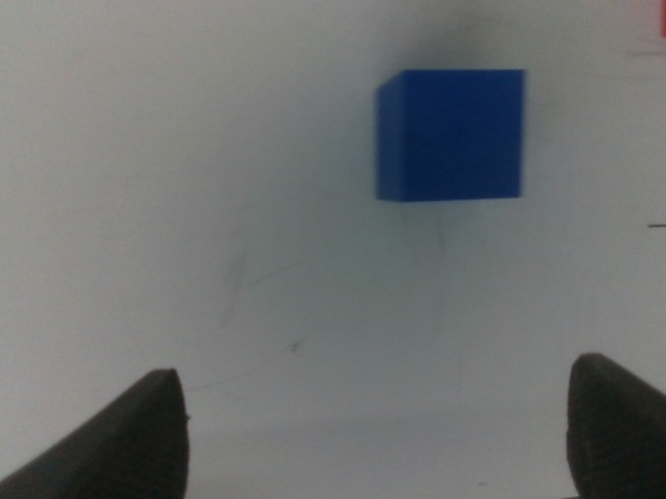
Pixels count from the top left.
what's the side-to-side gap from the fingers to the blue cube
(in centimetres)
I'd say 3.1 cm to the right.
